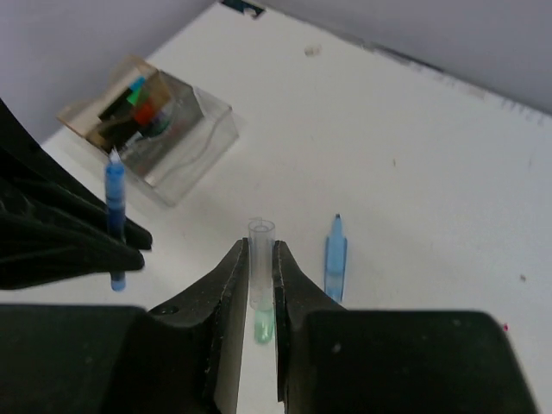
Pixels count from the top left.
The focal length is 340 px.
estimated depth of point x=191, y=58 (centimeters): 63.5
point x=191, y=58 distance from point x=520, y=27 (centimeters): 51.9
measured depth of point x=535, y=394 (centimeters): 33.5
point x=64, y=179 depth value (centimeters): 18.5
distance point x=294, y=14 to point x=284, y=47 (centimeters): 11.0
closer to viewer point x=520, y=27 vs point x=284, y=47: point x=520, y=27
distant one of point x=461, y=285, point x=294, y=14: point x=294, y=14
